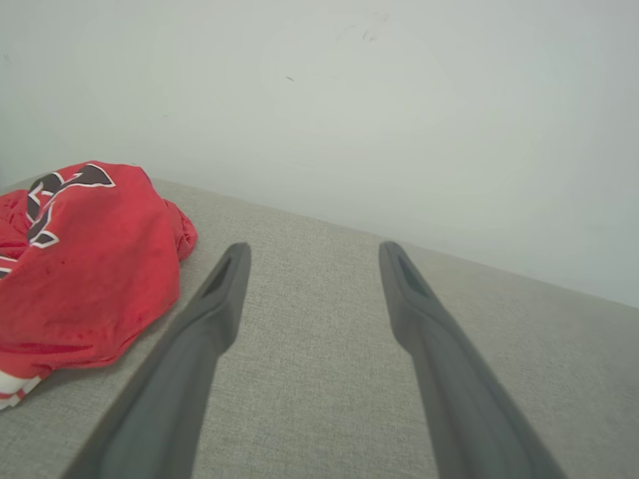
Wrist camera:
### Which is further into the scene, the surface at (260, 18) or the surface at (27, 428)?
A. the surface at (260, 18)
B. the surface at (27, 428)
A

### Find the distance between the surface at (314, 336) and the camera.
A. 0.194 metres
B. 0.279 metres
B

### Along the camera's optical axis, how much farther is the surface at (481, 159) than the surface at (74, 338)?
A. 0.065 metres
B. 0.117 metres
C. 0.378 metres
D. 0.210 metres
C

